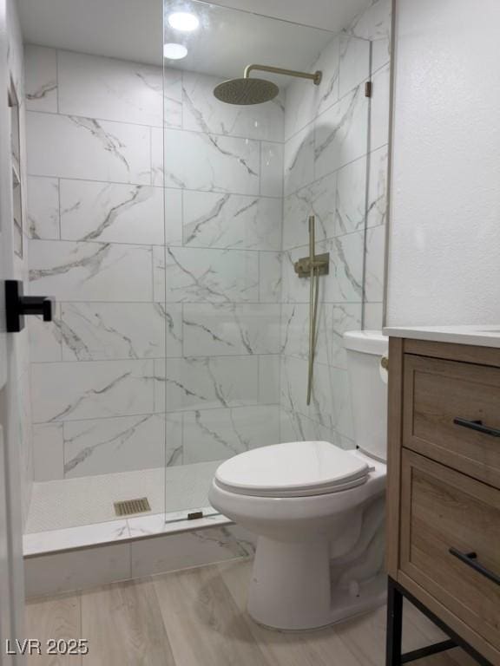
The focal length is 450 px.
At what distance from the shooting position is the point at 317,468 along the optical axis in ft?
4.58

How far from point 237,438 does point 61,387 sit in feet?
3.38

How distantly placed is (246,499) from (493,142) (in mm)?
1248

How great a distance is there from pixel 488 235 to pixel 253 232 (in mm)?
985

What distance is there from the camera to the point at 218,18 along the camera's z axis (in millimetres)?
1823

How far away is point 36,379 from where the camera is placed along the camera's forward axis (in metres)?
2.37

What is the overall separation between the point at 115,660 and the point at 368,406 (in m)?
1.06

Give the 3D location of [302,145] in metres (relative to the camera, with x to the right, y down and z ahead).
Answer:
(0.24, -0.85, 2.06)

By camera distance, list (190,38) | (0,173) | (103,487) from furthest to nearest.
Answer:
(103,487) > (190,38) > (0,173)

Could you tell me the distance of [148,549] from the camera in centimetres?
168

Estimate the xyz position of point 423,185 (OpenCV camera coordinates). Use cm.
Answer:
(61, -52, 160)

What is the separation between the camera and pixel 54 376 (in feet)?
7.88

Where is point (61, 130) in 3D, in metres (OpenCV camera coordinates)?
(-0.98, -1.05, 2.35)

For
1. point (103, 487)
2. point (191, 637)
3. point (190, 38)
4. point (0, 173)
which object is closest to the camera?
point (0, 173)

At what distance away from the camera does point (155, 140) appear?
8.24ft

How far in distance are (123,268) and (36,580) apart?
1.52m

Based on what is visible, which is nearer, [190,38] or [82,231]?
[190,38]

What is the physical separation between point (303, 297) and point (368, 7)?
1231mm

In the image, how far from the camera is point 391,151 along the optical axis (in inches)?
69.4

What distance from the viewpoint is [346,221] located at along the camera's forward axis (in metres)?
1.98

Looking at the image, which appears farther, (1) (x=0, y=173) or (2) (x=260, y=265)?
(2) (x=260, y=265)

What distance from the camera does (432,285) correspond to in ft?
5.12

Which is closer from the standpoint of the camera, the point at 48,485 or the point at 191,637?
the point at 191,637
